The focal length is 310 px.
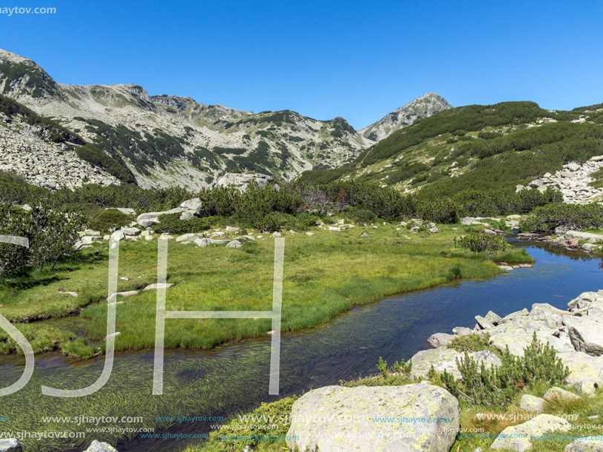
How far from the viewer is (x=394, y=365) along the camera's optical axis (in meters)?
11.0

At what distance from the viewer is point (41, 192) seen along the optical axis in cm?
7087

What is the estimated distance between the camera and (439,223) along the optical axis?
58.4 metres

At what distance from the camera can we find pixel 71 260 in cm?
2773

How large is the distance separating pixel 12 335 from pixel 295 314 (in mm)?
13926

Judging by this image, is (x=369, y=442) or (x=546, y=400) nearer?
(x=369, y=442)

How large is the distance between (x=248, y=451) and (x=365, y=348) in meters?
8.86

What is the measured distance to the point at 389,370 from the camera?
38.7ft

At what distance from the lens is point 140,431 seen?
9.02m

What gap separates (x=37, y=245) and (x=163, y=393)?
2117 centimetres

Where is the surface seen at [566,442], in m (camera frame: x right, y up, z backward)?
(4.30, -3.52, -5.29)

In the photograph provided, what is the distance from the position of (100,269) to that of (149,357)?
1685cm

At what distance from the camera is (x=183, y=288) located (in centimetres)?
2170

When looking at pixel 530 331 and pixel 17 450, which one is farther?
pixel 530 331

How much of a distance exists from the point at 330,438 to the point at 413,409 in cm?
174

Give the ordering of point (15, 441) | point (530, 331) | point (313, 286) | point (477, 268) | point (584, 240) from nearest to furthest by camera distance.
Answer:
point (15, 441) < point (530, 331) < point (313, 286) < point (477, 268) < point (584, 240)

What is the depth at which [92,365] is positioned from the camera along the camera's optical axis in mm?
12642

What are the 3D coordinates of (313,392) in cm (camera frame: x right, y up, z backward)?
(29, -436, -816)

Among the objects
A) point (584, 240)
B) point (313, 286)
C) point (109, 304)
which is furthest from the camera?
point (584, 240)

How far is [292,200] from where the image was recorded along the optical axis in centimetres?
6052

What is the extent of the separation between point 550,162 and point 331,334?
9244 cm

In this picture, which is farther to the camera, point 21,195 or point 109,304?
point 21,195

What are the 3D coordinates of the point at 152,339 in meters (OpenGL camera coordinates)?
(-7.25, -5.54, -14.75)
